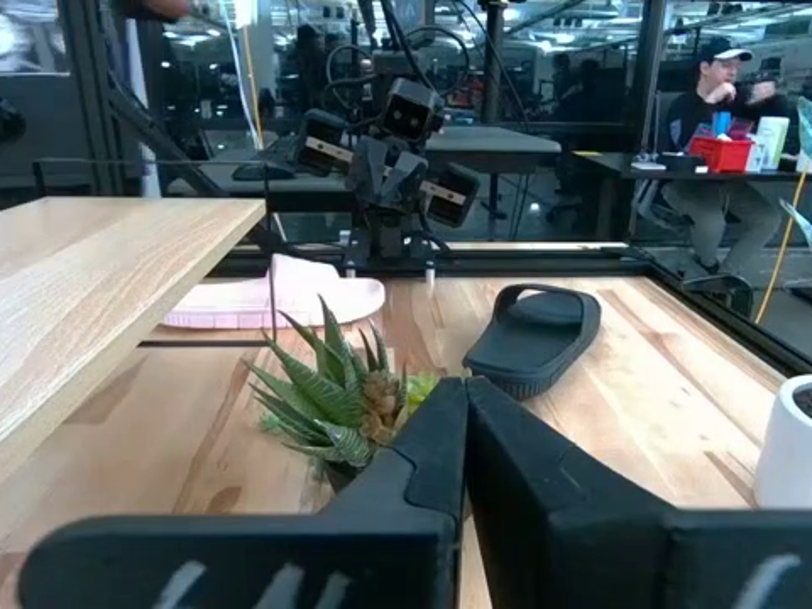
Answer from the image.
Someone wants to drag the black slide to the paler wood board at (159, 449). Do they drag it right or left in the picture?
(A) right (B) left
(B) left

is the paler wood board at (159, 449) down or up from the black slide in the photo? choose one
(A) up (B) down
(B) down

